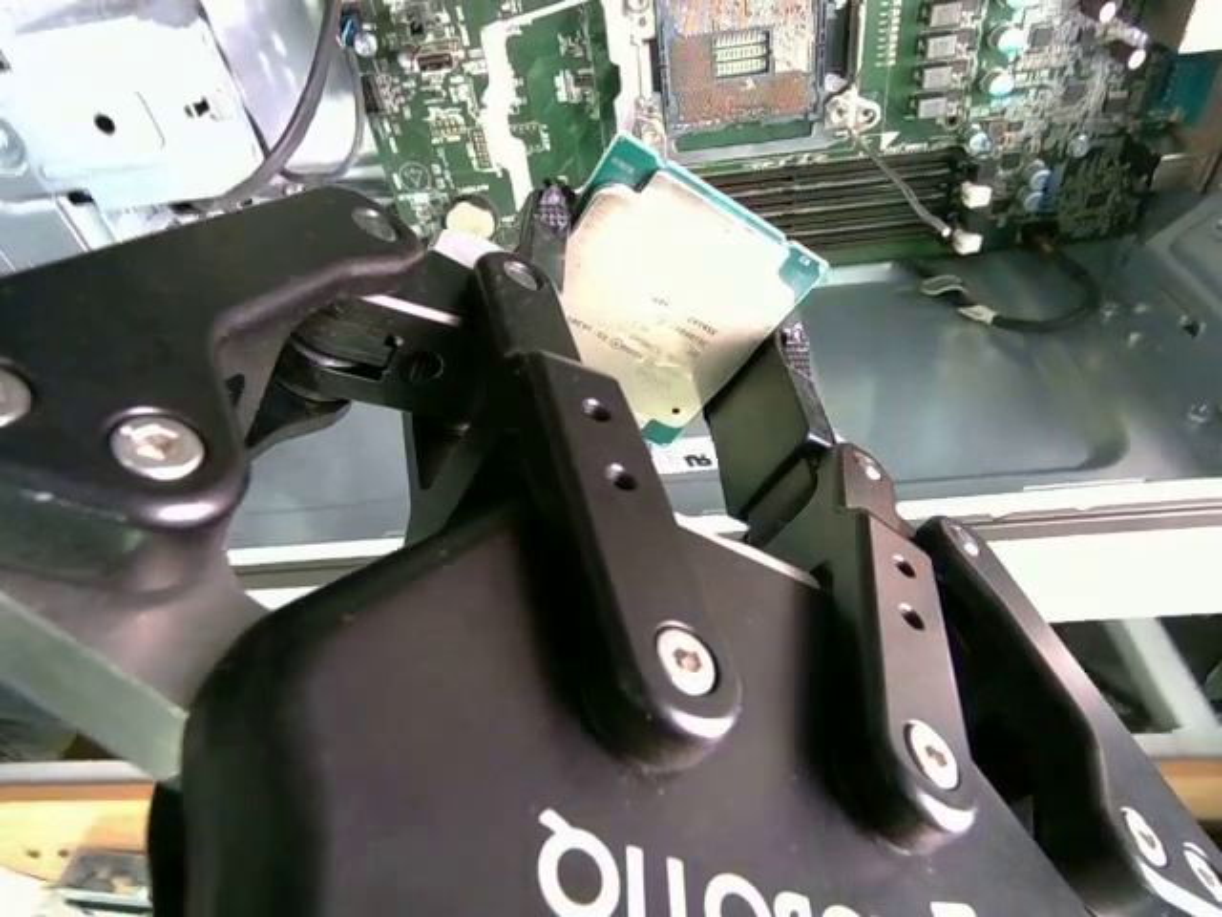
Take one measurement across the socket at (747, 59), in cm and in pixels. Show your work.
True size ≈ 5.5 cm
Endpoints: (665, 67), (821, 52)
Size in the image = sqrt((821 - 665)^2 + (67 - 52)^2) = 157 px
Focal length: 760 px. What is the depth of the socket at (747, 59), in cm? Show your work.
Distance = focal length * true size / size in the image = 760 * 5.5 / 157 = 26.6 cm
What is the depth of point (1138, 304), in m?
0.268
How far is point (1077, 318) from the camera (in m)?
0.281
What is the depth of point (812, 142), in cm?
29.0
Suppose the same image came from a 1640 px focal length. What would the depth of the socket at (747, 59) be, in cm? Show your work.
Distance = focal length * true size / size in the image = 1640 * 5.5 / 157 = 57.5 cm
